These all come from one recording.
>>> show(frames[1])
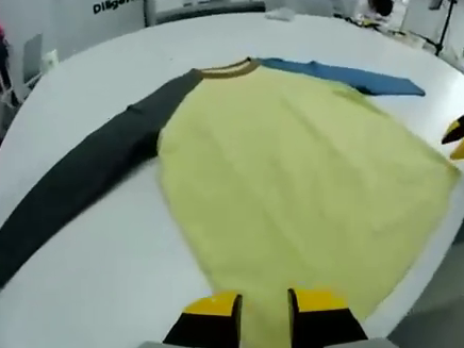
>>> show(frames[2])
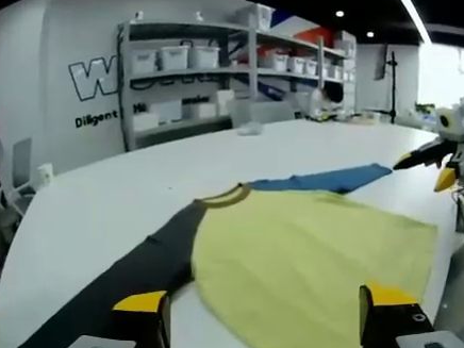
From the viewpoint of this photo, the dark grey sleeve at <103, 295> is 0.236 m away.
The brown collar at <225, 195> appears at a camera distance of 0.494 m.
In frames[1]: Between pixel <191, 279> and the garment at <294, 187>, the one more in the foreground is pixel <191, 279>.
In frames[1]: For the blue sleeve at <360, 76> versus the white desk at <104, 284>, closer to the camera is the white desk.
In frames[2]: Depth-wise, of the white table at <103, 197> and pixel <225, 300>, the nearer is pixel <225, 300>.
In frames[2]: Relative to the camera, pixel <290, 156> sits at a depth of 0.743 m.
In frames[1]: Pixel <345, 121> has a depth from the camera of 0.282 m.
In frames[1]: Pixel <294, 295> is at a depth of 0.086 m.
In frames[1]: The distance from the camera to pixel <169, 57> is 0.475 m.
